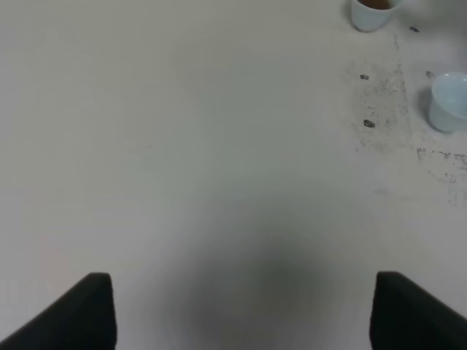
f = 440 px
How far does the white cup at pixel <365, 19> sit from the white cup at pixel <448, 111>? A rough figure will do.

141 millimeters

